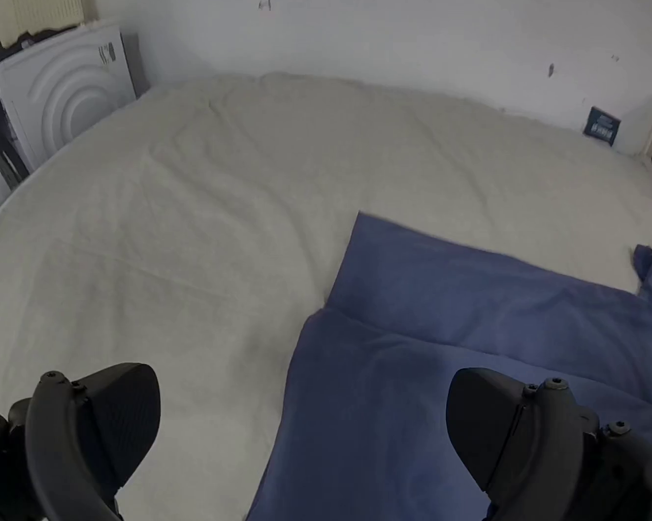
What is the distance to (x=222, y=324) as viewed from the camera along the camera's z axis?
0.757 ft

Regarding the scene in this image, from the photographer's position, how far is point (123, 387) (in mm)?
62

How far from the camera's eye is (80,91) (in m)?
0.58

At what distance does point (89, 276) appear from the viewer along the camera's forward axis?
0.821ft

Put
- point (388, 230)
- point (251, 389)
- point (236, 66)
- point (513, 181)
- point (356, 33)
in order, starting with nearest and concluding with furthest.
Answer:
point (251, 389)
point (388, 230)
point (513, 181)
point (356, 33)
point (236, 66)

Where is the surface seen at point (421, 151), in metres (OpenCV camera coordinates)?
(0.167, -0.183, 0.438)

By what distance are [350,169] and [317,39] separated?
0.67 metres

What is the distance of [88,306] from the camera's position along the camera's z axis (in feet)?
0.75

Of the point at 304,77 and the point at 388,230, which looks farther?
the point at 304,77

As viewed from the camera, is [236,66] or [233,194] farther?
[236,66]

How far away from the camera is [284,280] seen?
0.858 ft

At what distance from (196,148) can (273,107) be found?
0.23 m

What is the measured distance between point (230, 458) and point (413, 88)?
99.4 cm

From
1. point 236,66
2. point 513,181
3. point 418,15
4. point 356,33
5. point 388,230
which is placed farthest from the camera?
point 236,66

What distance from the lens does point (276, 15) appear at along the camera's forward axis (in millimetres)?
668

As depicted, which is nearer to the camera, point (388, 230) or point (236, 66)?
point (388, 230)

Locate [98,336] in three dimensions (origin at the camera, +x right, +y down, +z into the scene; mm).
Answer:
(-220, 82, 209)

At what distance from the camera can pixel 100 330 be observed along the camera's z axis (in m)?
0.21

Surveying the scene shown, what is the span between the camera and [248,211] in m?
0.32

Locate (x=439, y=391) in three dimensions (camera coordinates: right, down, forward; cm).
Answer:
(9.0, 10.5, 19.8)

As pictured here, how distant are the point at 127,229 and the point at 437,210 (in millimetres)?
399

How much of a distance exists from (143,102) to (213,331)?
2.697ft

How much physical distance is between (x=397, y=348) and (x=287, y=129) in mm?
421
